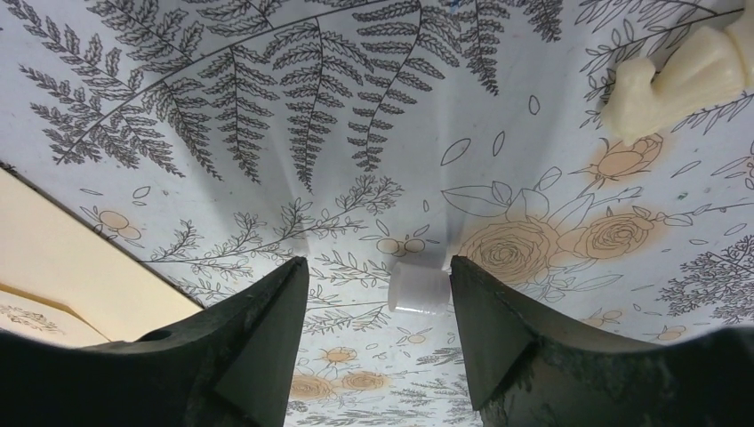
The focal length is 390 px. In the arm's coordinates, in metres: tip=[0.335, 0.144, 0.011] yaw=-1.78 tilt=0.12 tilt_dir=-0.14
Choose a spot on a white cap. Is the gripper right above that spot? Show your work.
White cap: pixel (418, 286)
Where the gripper would land: (378, 249)
Offset right in the image ~ 0.016 m
Offset up in the image ~ -0.011 m
Image right, in the arm's axes = (cos(yaw), sin(yaw)) = (cos(-1.78), sin(-1.78)) = (-0.208, -0.978)
Image up, in the arm's axes = (-sin(yaw), cos(yaw)) = (0.978, -0.208)
Move = offset right * image right + offset up * image up = 0.016 * (-0.208, -0.978) + (-0.011) * (0.978, -0.208) = (-0.014, -0.013) m
Goal = tip + move = (0.335, 0.144) + (-0.014, -0.013) = (0.321, 0.131) m
Distance to move = sqrt((-0.014)**2 + (-0.013)**2) = 0.019 m
Lined up (within 0.02 m)? 0.019 < 0.02, so yes
